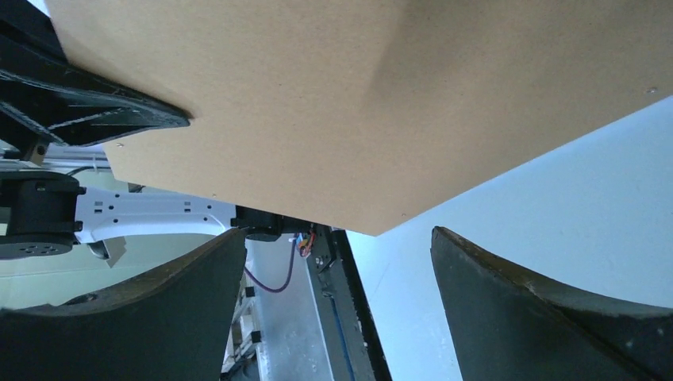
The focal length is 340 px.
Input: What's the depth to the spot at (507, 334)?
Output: about 82mm
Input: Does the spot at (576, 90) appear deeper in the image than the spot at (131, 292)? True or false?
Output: true
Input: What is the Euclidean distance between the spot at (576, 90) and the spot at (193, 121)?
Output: about 239mm
